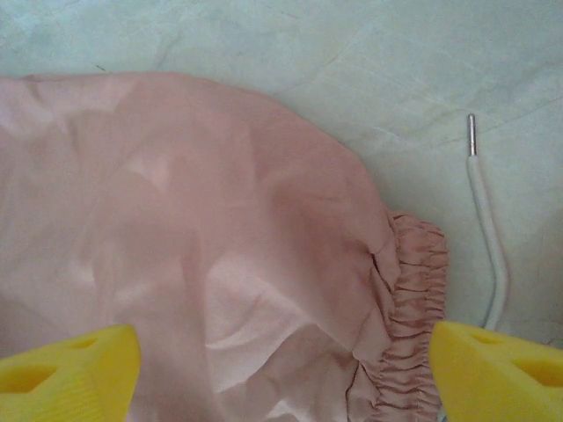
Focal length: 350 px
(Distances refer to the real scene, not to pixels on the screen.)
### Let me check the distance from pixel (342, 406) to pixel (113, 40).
26.5 centimeters

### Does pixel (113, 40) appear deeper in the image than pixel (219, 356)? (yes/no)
yes

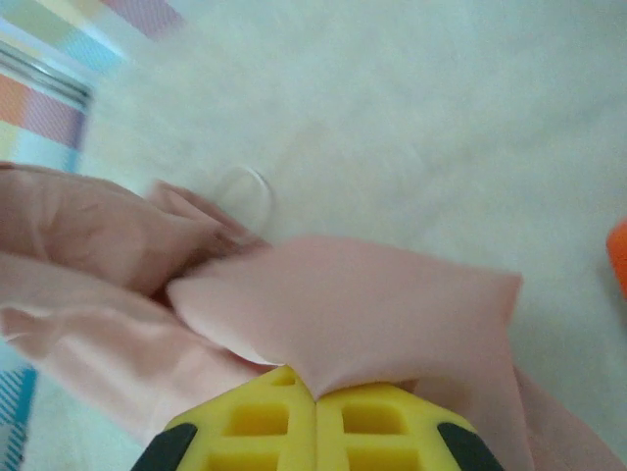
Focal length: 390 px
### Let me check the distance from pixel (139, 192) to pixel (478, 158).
46.6 centimeters

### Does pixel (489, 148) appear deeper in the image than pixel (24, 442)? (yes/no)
no

